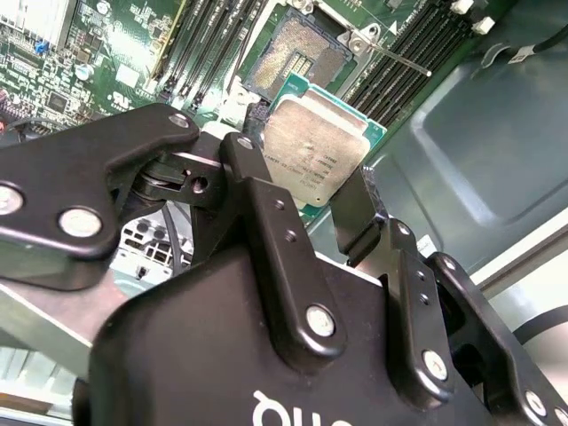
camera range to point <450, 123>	23.3 cm
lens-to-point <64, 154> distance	7.2 cm
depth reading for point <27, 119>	24.9 cm
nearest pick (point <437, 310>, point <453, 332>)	Point <437, 310>
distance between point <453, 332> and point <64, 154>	11.8 cm
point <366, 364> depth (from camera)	7.2 cm
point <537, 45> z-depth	19.1 cm
